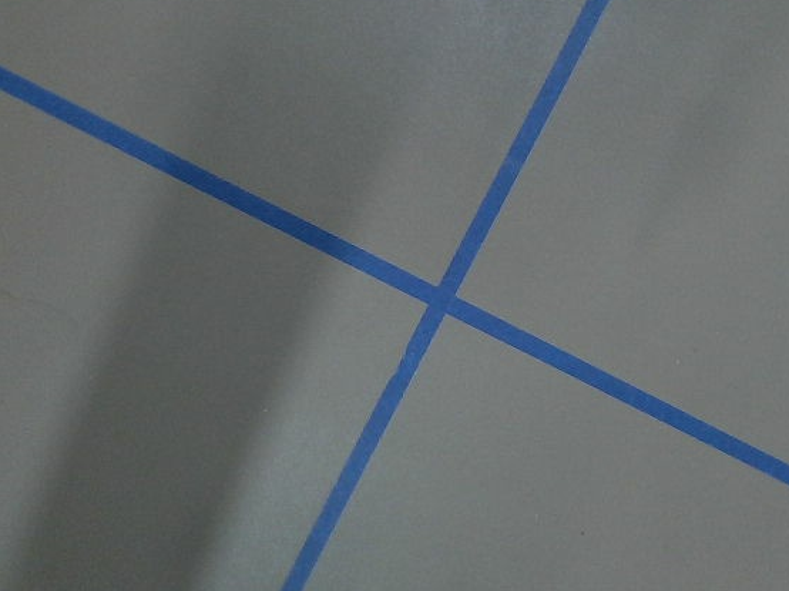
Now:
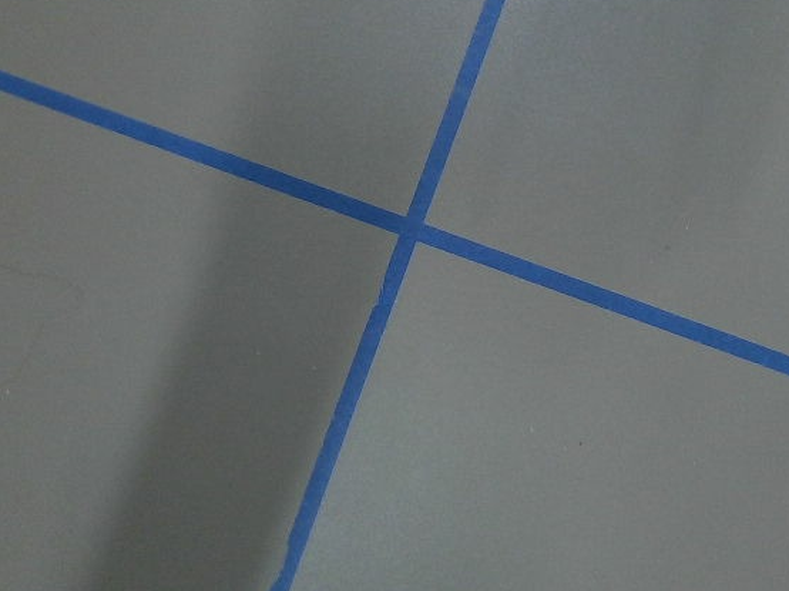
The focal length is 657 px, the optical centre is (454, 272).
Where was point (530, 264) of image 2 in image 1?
[557, 350]
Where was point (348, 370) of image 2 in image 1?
[357, 438]
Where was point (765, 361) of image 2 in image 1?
[770, 469]
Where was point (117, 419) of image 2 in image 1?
[103, 464]
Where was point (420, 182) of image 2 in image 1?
[457, 254]
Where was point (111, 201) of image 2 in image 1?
[120, 232]
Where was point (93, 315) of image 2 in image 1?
[87, 352]
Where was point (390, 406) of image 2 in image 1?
[397, 479]
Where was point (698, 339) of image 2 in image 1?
[711, 443]
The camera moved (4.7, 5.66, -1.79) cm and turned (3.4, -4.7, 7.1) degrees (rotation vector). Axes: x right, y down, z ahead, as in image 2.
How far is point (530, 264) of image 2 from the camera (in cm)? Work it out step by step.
Same point in image 1: (557, 350)
Lens distortion: small
Without the rotation = (557, 350) rotated by (-3.4, 4.7, -7.1) degrees = (626, 374)
Parallax in y = 374 − 264 = 110 px
Pixels from centre = 374 − 272 = 102 px
Depth = (focal length × move down − pixels from centre × move ahead) ÷ parallax = (657 × 5.66 − 102 × (-1.79)) ÷ 110 = (3718.62 − (-182.58)) ÷ 110 = 3901.2 ÷ 110 = 35.5 cm
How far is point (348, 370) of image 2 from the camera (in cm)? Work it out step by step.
Same point in image 1: (357, 438)
Lens distortion: small
Without the rotation = (357, 438) rotated by (-3.4, 4.7, -7.1) degrees = (434, 486)
Parallax in y = 486 − 370 = 116 px
Pixels from centre = 486 − 272 = 214 px
Depth = (focal length × move down − pixels from centre × move ahead) ÷ parallax = (657 × 5.66 − 214 × (-1.79)) ÷ 116 = (3718.62 − (-383.06)) ÷ 116 = 4101.68 ÷ 116 = 35.4 cm
